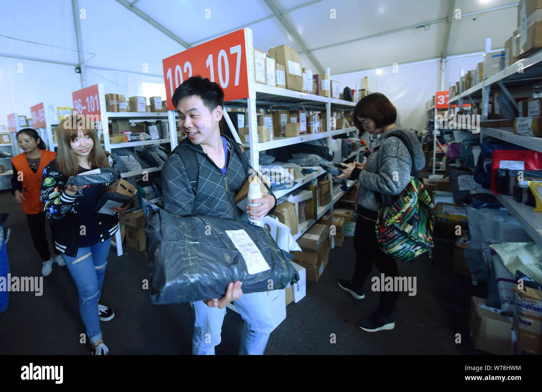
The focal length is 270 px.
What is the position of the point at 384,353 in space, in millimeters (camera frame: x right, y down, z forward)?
(733, 1019, 1734)

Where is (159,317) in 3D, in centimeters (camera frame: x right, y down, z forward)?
(-90, 98, 215)

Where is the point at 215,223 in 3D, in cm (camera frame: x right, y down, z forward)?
(-21, 10, 103)

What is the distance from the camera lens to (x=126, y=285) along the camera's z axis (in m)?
2.62

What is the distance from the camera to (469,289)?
2354mm

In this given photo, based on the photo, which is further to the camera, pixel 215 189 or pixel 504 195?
pixel 504 195

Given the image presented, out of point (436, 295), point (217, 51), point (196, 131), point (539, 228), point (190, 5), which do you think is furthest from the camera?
point (190, 5)

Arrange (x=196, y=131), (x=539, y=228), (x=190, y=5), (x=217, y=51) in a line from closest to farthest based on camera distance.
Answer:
(x=196, y=131), (x=539, y=228), (x=217, y=51), (x=190, y=5)

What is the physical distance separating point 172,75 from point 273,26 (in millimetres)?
6855

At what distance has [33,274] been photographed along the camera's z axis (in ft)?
9.53

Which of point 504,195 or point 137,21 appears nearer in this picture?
point 504,195

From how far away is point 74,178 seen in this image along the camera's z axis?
4.37 feet

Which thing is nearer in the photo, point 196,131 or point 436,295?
point 196,131

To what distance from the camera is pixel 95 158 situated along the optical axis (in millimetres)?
1695

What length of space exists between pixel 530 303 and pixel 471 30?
29.0 feet

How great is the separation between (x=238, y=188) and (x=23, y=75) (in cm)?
866

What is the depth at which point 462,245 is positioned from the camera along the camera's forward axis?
2543 millimetres

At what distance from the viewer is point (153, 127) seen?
12.7 ft

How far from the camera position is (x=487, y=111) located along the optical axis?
8.68 ft

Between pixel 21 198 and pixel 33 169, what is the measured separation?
32 centimetres

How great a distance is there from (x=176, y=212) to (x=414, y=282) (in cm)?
236

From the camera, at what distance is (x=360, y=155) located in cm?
461

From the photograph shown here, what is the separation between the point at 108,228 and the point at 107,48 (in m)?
8.29
